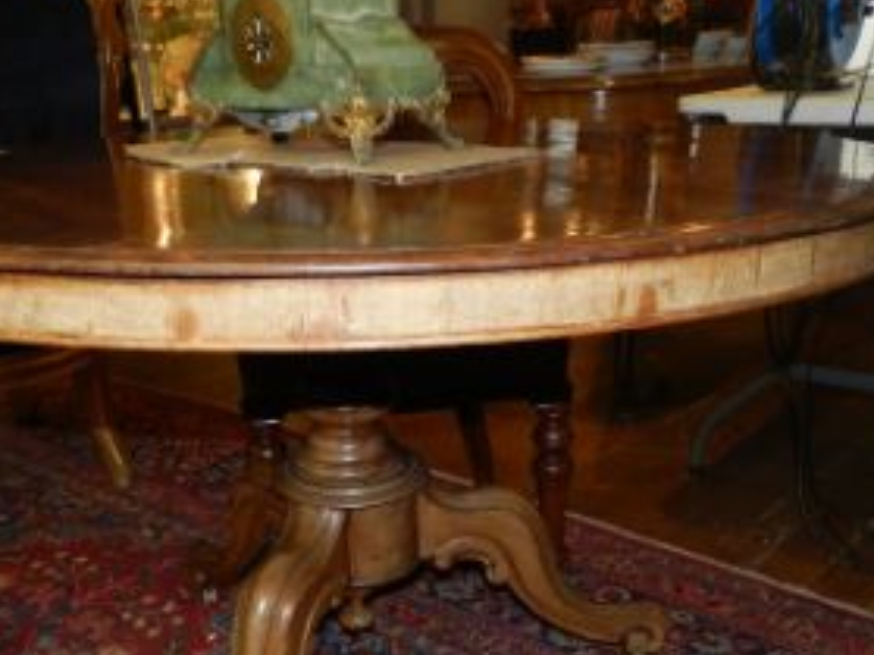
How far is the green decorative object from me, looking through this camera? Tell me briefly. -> Close to 1.75 metres.
